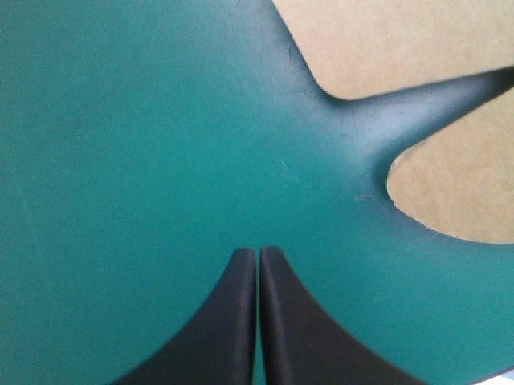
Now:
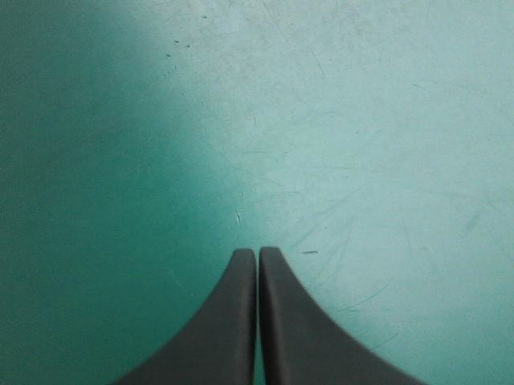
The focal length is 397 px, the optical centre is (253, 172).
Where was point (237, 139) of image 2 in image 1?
[268, 80]
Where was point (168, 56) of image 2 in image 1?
out of view
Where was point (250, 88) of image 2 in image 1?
[275, 11]
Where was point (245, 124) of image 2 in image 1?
[275, 60]
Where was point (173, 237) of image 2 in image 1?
[218, 194]
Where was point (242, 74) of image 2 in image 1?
out of view
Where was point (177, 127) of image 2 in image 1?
[198, 72]
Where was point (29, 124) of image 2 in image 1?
[43, 85]
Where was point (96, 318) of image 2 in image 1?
[162, 270]
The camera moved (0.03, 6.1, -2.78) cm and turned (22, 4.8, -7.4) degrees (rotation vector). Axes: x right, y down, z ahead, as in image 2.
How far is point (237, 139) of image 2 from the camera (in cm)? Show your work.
Match in image 1: (268, 80)
Lens distortion: small
Corrected for the turn = (268, 80) rotated by (-22, -4.8, 7.4) degrees = (236, 235)
Parallax in y = 235 - 139 = 96 px
Pixels from centre = 235 - 172 = 63 px
Depth = (focal length · move down - pixels from centre · move ahead) / parallax = (397 · 6.1 - 63 · (-2.78)) / 96 = (2421.7 - (-175.14)) / 96 = 2596.84 / 96 = 27.1 cm
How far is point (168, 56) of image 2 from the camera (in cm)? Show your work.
Match in image 1: out of view, so can't triangulate
Depth ≈ 30.0 cm
